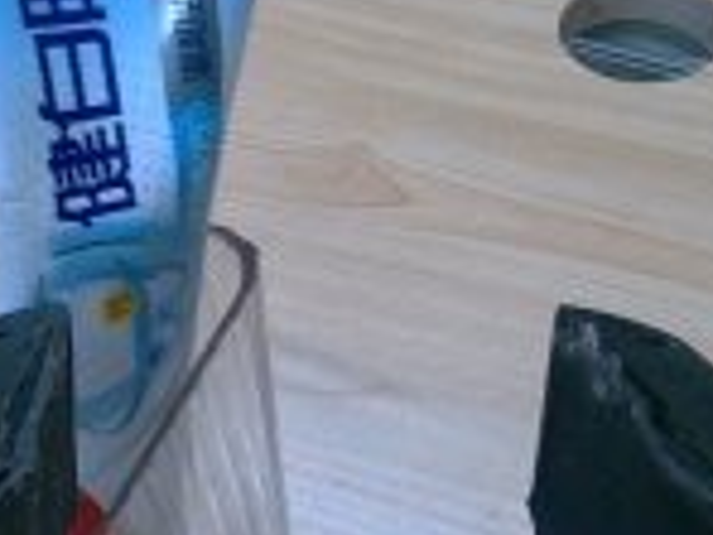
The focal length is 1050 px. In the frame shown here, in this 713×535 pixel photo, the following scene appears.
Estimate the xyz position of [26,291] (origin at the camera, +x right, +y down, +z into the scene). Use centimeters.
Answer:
(-3.1, 0.2, 9.6)

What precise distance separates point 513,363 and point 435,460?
3.4cm

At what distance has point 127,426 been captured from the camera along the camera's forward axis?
13.2 centimetres

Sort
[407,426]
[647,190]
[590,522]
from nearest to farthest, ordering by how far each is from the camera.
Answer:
1. [590,522]
2. [407,426]
3. [647,190]

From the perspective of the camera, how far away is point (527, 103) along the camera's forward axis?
330mm

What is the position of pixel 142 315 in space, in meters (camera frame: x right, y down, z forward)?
(-0.026, 0.006, 0.124)

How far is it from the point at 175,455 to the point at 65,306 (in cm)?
4.7

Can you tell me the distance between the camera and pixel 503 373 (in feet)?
0.893

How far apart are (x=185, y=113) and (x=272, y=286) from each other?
180 mm

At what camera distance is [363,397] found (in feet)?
0.887

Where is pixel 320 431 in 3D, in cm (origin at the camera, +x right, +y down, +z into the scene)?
(-1.0, 4.2, 26.5)

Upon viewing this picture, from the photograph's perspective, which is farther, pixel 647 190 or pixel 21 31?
pixel 647 190

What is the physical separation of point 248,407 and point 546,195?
164mm

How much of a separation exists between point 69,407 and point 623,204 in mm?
233

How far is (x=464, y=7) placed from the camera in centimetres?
35.9

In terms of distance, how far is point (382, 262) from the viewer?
0.297 metres

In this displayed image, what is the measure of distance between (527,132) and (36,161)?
23.0 centimetres

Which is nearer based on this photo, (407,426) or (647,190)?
(407,426)

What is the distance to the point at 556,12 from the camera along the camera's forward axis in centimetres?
35.4

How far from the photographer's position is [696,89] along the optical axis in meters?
0.329

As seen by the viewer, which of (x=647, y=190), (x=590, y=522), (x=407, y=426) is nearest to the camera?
(x=590, y=522)

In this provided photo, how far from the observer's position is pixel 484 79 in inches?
13.34
